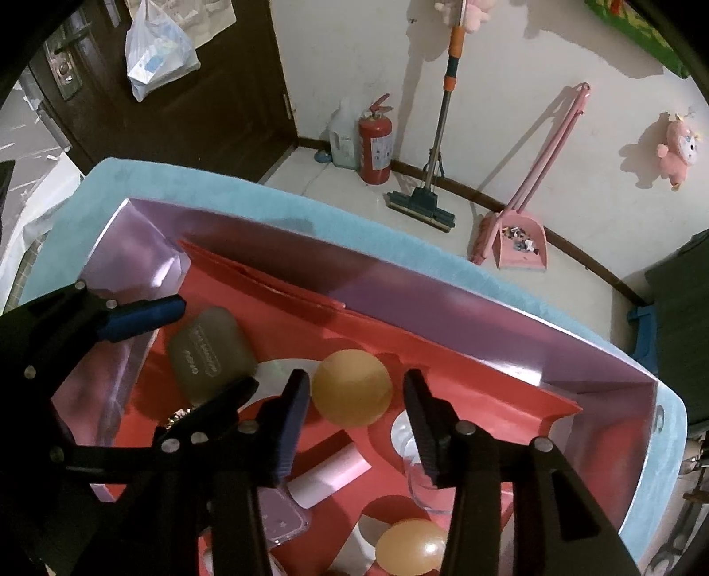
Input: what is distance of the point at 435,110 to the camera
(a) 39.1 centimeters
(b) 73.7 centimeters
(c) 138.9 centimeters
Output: b
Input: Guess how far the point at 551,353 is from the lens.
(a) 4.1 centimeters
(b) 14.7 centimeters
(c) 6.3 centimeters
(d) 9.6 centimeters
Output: d
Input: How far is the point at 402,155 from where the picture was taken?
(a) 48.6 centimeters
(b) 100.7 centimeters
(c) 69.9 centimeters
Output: b
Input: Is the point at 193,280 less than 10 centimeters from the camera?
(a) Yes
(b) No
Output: b
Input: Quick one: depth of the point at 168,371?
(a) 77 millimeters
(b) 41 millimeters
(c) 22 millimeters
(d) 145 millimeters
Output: d
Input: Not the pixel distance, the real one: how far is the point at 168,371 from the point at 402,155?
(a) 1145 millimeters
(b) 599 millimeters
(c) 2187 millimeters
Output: a
